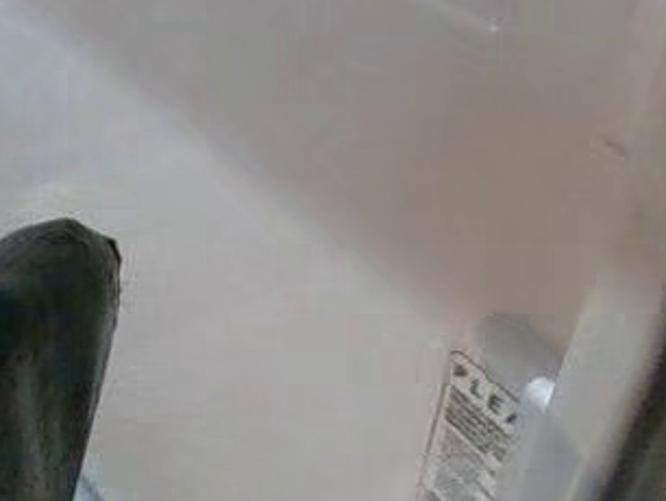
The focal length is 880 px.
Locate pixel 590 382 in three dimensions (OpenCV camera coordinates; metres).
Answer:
(0.041, 0.021, 0.140)

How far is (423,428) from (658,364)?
3.20 inches

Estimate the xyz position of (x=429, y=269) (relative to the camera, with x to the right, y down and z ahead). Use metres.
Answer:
(0.019, 0.003, 0.178)

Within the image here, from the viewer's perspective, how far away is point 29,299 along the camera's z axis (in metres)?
0.075

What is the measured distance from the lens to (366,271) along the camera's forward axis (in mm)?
195

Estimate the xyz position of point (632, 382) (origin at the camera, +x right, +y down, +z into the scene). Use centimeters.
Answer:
(4.5, 2.0, 13.2)

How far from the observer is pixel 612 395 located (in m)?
0.136

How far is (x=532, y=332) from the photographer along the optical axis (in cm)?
16.2

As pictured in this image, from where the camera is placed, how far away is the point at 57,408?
8.3cm

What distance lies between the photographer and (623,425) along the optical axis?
138 millimetres

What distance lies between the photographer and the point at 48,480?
0.083 meters

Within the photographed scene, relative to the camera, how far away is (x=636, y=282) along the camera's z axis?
12.3 centimetres

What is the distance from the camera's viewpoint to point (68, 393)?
0.086 meters

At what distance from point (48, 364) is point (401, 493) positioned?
0.152m
